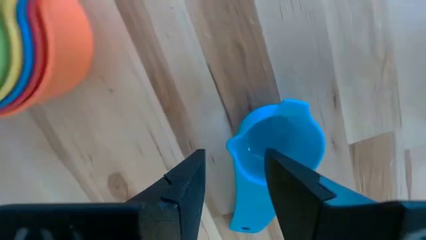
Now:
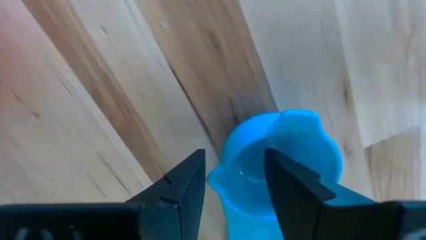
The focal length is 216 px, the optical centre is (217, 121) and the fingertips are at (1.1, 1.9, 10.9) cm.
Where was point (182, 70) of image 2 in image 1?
[215, 68]
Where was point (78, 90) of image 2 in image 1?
[141, 75]
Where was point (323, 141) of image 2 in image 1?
[311, 125]
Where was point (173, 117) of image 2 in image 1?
[204, 101]
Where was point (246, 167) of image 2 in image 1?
[254, 144]
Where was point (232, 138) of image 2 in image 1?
[245, 121]
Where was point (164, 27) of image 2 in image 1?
[207, 38]
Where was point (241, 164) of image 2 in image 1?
[250, 140]
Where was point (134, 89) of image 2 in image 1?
[180, 79]
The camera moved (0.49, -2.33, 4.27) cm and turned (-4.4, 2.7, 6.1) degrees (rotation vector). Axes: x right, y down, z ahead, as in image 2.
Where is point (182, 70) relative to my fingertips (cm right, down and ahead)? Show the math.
Match in image 1: (215, 68)
Lens distortion: small
Without the rotation = (215, 68) rotated by (4.4, -2.7, -6.1) degrees = (198, 51)
Parallax in y = 51 - 70 = -19 px
Pixels from centre = 51 - 121 = -70 px
Depth = (focal length * move down - pixels from centre * move ahead) / parallax = (216 * (-2.33) - (-70) * 4.27) / (-19) = (-503.28 - (-298.9)) / (-19) = -204.38 / (-19) = 10.8 cm
Right of the camera = (x - centre x) * depth / focal length = (182 - 217) * 10.8 / 216 = -1.8 cm
Down from the camera = (y - centre y) * depth / focal length = (70 - 121) * 10.8 / 216 = -2.6 cm
Offset = (right, down, depth) - fingertips = (-1.8, -2.6, 10.8) - (1.1, 1.9, 10.9) = (-2.9, -4.5, -0.1) cm
Between the fingers? no
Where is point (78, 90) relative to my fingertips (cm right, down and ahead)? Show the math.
Match in image 1: (141, 75)
Lens distortion: small
Without the rotation = (141, 75) rotated by (4.4, -2.7, -6.1) degrees = (122, 66)
Parallax in x = 122 - 78 = 44 px
Pixels from centre = 122 - 217 = -95 px
Depth = (focal length * move right - pixels from centre * move ahead) / parallax = (216 * 0.49 - (-95) * 4.27) / 44 = (105.84 - (-405.65)) / 44 = 511.49 / 44 = 11.6 cm
Right of the camera = (x - centre x) * depth / focal length = (78 - 217) * 11.6 / 216 = -7.5 cm
Down from the camera = (y - centre y) * depth / focal length = (90 - 121) * 11.6 / 216 = -1.7 cm
Offset = (right, down, depth) - fingertips = (-7.5, -1.7, 11.6) - (1.1, 1.9, 10.9) = (-8.6, -3.6, 0.7) cm
Between the fingers? no
